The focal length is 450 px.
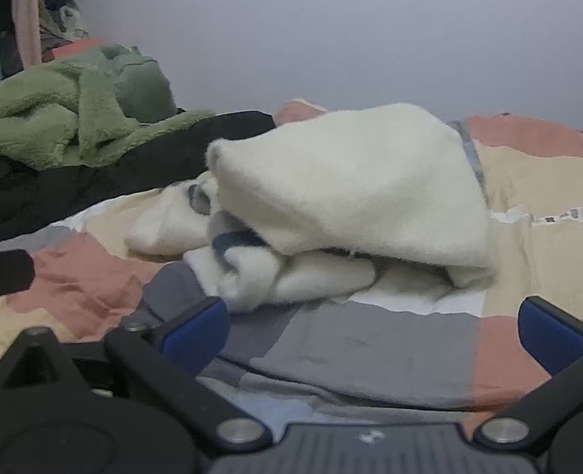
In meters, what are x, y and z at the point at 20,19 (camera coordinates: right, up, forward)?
(-1.138, 0.814, 1.436)

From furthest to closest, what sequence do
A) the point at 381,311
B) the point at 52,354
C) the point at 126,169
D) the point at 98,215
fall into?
the point at 126,169, the point at 98,215, the point at 381,311, the point at 52,354

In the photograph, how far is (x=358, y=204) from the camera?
0.42 m

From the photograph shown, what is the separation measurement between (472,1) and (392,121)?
1.43 meters

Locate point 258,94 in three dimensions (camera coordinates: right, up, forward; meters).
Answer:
(-0.162, 0.648, 2.011)

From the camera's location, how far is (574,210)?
1.706 ft

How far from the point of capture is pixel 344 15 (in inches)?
68.54

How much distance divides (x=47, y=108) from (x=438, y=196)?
73.4 centimetres

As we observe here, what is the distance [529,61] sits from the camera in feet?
5.11

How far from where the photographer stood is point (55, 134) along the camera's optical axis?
2.407ft

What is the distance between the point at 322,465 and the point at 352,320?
1.156 feet

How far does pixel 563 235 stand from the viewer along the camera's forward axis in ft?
1.54

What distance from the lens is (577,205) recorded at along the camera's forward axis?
527mm

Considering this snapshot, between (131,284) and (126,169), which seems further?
(126,169)

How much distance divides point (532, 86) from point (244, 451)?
6.365 ft

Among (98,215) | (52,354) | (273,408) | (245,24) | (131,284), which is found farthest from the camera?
(245,24)

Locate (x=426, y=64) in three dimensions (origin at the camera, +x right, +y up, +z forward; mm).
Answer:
(544, 712, 1719)

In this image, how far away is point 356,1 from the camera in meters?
1.70

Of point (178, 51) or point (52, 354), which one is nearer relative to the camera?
point (52, 354)

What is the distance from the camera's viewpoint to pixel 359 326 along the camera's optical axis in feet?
1.28

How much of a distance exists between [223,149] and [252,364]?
0.719 ft

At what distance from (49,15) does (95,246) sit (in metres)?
1.76
